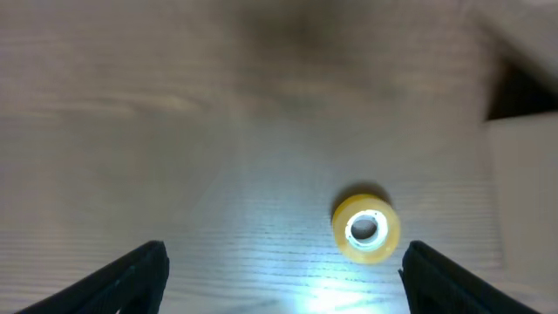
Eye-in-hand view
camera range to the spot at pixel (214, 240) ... 26 centimetres
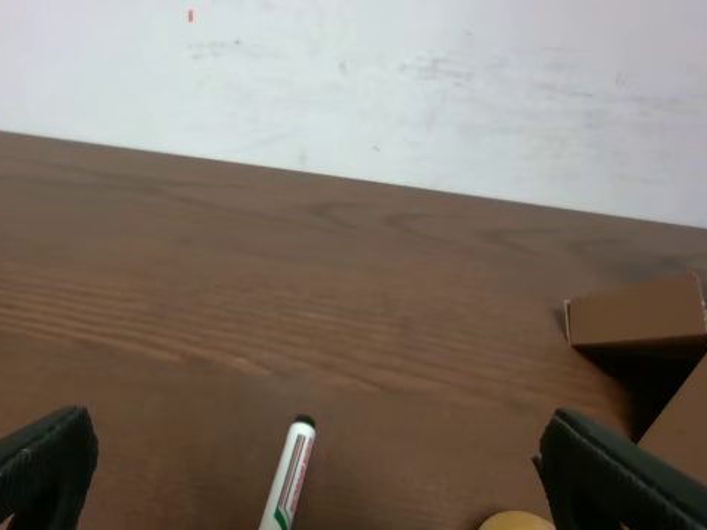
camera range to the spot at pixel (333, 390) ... 32 centimetres
